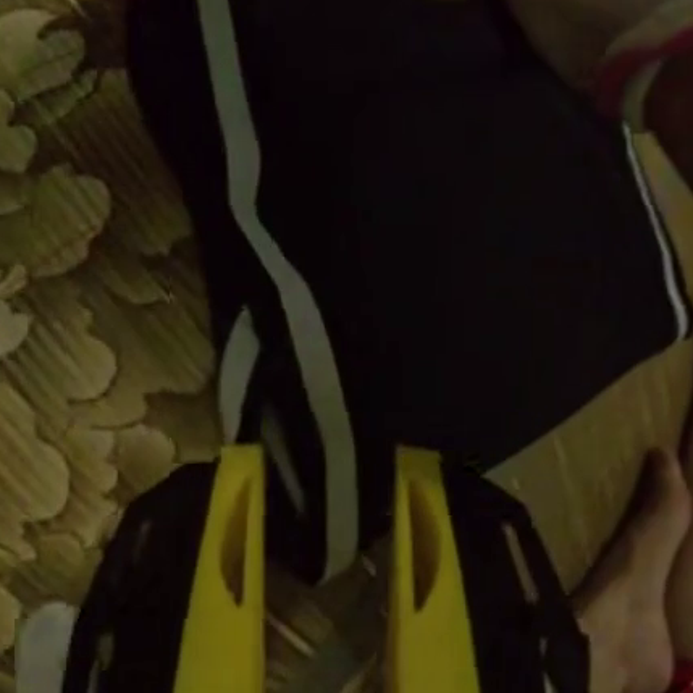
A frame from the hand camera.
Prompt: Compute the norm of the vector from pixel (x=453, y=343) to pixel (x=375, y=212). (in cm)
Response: In the real scene, pixel (x=453, y=343) and pixel (x=375, y=212) are separated by 8.1 centimeters, point to point.

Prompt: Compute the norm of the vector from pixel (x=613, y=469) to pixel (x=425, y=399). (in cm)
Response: In the real scene, pixel (x=613, y=469) and pixel (x=425, y=399) are separated by 27.4 centimeters, point to point.

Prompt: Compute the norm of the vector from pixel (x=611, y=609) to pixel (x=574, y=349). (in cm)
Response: In the real scene, pixel (x=611, y=609) and pixel (x=574, y=349) are separated by 23.2 centimeters, point to point.

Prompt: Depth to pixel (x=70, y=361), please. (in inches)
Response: The distance between the lens and pixel (x=70, y=361) is 6.2 inches.

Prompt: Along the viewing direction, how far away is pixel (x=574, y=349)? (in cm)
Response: Relative to the camera, pixel (x=574, y=349) sits at a depth of 31.6 centimeters.

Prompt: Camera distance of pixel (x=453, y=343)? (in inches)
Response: From the lens, pixel (x=453, y=343) is about 9.9 inches away.

